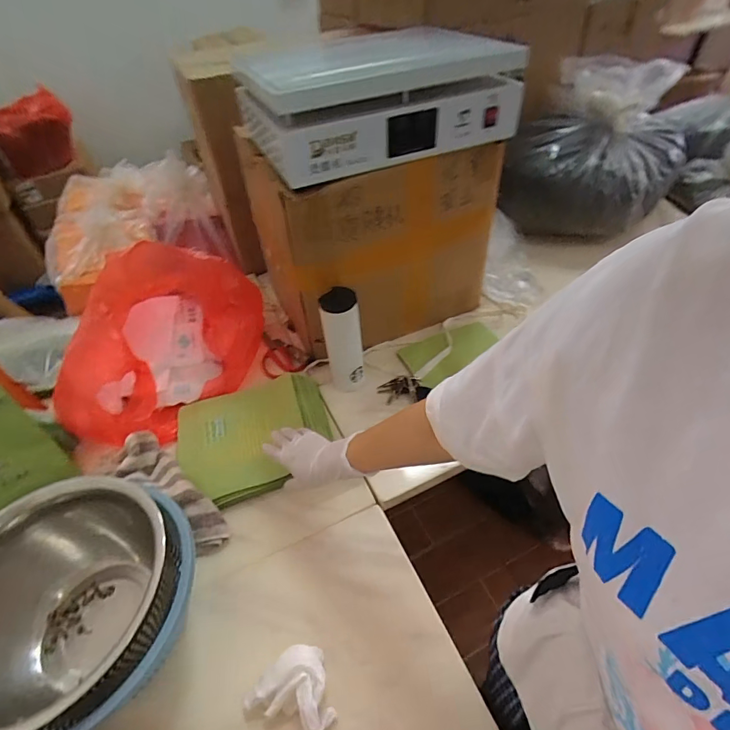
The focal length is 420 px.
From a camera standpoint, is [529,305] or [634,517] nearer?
[634,517]

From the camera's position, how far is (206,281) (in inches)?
34.03

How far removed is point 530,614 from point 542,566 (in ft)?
3.129

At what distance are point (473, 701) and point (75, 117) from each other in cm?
279.3

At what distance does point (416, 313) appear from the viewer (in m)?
1.017

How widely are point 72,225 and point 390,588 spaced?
114.7cm

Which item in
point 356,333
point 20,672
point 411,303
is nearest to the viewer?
point 20,672

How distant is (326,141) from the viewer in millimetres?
611

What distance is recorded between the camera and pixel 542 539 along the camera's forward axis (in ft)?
4.280

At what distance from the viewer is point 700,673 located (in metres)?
0.193

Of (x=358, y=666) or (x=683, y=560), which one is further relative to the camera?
(x=358, y=666)

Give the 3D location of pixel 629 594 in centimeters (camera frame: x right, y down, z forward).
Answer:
(13.8, 12.0, 22.0)

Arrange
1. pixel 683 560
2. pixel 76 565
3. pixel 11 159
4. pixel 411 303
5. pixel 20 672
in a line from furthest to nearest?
pixel 11 159, pixel 411 303, pixel 76 565, pixel 20 672, pixel 683 560

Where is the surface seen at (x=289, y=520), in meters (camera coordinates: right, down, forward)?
(-0.124, 0.255, 0.689)

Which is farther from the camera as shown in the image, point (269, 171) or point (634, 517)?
point (269, 171)

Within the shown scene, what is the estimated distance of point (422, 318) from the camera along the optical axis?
1037 millimetres

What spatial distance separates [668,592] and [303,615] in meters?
0.508

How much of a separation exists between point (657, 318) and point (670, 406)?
0.041m

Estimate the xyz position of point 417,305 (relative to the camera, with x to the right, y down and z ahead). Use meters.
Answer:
(0.124, -0.141, 1.000)

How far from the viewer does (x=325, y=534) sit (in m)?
0.670

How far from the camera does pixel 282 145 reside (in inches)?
24.37

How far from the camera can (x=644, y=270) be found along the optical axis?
0.208 m

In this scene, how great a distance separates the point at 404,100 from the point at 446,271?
39.1cm
